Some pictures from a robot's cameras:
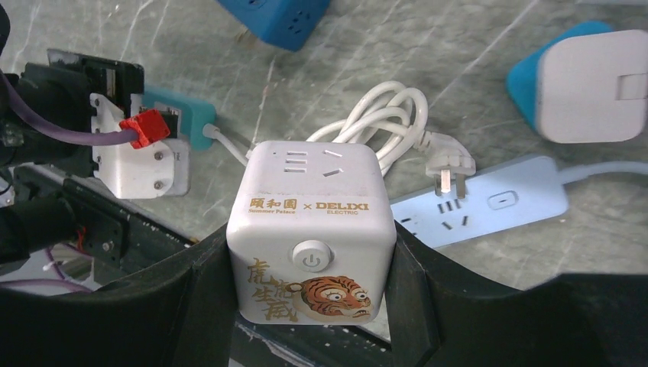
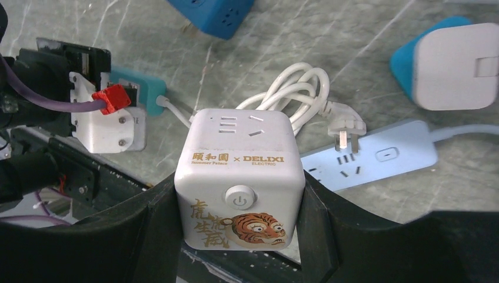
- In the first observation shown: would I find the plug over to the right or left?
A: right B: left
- A
